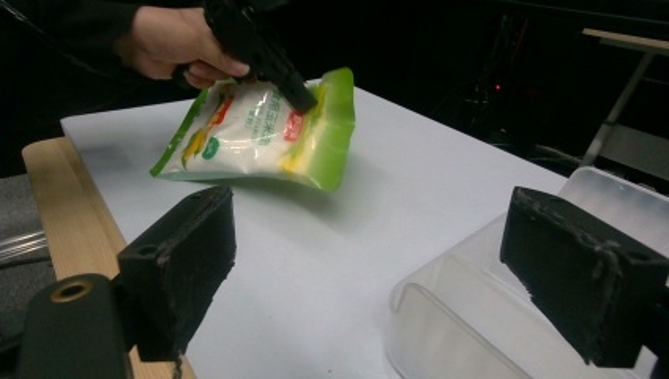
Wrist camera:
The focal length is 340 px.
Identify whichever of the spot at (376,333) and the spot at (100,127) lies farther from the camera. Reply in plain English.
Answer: The spot at (100,127), it's more distant.
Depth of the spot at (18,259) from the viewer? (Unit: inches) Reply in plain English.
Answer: Depth: 47.2 inches.
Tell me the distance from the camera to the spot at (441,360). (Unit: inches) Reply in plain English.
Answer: That's 6.8 inches.
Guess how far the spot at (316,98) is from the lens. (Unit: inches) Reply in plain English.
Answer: It's about 14.4 inches away.
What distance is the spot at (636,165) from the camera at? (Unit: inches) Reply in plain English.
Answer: That's 55.3 inches.
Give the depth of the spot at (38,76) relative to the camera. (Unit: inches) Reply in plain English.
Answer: Somewhere near 12.4 inches.
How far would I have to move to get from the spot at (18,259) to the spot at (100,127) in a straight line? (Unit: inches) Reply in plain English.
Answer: Close to 43.9 inches.
